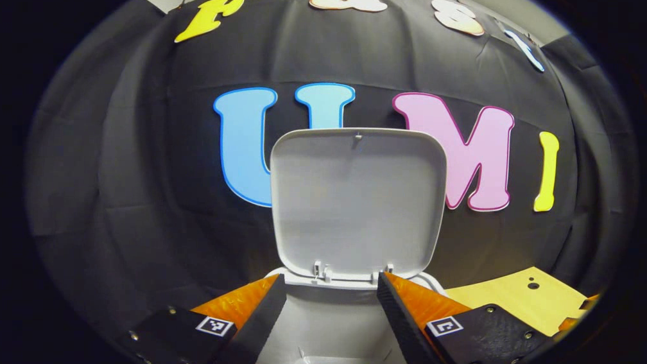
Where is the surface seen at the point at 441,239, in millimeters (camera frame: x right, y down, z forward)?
(297, 162, 440)

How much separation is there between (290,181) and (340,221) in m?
0.07

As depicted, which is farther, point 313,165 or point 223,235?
point 223,235

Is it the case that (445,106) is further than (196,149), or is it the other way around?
(196,149)

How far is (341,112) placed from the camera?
423 mm

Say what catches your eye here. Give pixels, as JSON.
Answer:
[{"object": "wooden desktop", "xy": [517, 300]}, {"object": "garbage bin", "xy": [331, 336]}]

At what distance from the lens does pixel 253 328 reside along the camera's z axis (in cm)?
7.3

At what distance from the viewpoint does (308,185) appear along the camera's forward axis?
21.8 centimetres

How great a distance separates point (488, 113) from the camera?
0.38 meters

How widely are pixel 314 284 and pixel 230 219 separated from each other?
0.35 m

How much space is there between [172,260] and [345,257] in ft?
2.16

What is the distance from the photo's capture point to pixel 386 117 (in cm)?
41.9

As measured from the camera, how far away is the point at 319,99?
423 mm

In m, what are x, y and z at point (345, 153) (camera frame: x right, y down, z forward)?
(0.022, -0.034, 0.207)

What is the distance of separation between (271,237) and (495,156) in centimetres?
62.2

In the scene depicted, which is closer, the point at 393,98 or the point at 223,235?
the point at 393,98

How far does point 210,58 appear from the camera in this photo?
424 mm

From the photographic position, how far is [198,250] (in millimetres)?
517
